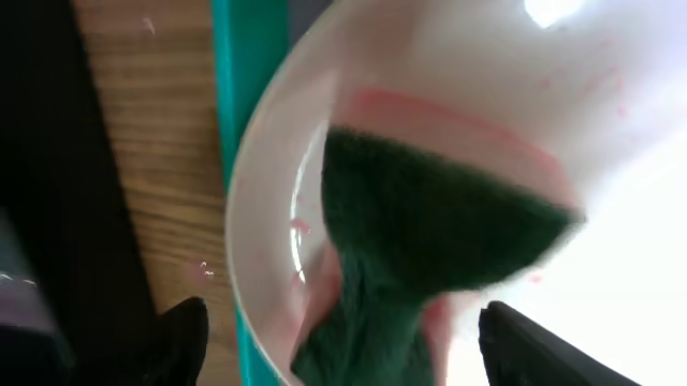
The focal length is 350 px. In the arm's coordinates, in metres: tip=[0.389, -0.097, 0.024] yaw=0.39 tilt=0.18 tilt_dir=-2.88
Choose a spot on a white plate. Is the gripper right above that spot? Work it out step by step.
White plate: at (644, 269)
Where the gripper would land: (358, 256)
Gap right in the picture ≈ 0.086 m
Gap up in the picture ≈ 0.009 m (as if seen from straight overhead; perspective puts the point's pixel below the landing spot)
Picture right, in the arm's axes = (cos(yaw), sin(yaw)) = (cos(0.39), sin(0.39)) = (0.925, 0.380)
Picture up, in the arm's axes = (-sin(yaw), cos(yaw)) = (-0.380, 0.925)
Move = gap right × picture right + gap up × picture up = 0.086 × (0.925, 0.380) + 0.009 × (-0.380, 0.925) = (0.076, 0.041) m
New position = tip + move = (0.389, -0.097) + (0.076, 0.041) = (0.465, -0.056) m
Length of the move = √(0.076² + 0.041²) = 0.086 m
Lined up (within 0.02 m)? 0.086 ≥ 0.02, so no
